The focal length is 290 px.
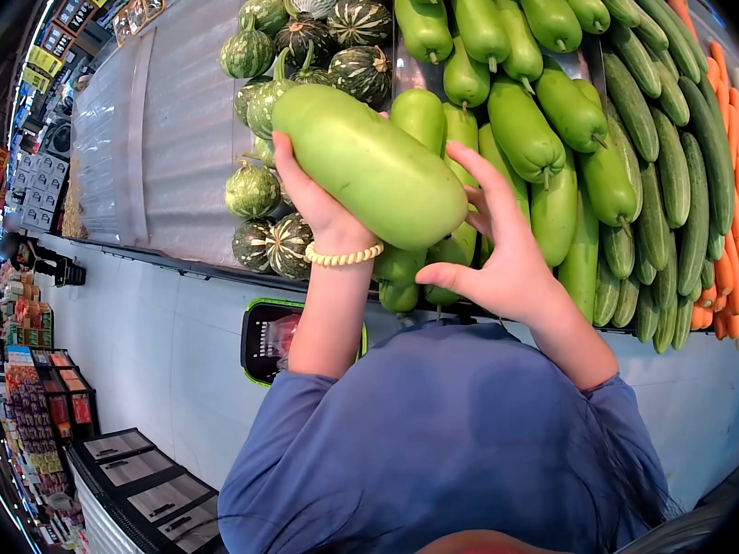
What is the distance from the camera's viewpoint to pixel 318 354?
0.302 m

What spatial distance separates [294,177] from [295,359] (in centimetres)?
22.0

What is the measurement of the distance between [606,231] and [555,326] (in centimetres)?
26.7

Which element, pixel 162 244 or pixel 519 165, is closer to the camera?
pixel 519 165

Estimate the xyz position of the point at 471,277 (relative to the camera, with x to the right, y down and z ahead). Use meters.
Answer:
(0.070, 0.000, 0.186)

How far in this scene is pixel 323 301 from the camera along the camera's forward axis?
27.3 cm

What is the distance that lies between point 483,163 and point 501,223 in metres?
0.041

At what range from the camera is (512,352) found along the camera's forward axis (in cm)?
25.2

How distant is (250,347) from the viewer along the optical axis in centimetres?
115.5

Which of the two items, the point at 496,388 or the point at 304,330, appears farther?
the point at 304,330

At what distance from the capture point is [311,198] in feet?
0.727

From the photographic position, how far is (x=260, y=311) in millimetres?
1179

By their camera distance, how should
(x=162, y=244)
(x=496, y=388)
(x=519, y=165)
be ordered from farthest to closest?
(x=162, y=244) → (x=519, y=165) → (x=496, y=388)

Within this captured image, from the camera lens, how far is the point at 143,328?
6.251ft

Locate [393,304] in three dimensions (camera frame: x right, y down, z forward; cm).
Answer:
(3.4, 3.9, 40.9)

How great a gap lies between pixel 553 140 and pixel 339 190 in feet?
0.803

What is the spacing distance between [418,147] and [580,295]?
32.7cm

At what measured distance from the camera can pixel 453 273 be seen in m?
0.183

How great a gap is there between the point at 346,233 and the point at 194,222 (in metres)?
0.591

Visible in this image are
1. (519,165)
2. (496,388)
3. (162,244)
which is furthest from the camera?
(162,244)

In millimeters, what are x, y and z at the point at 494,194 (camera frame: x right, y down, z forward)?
(82, -53, 167)

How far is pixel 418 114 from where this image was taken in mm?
305
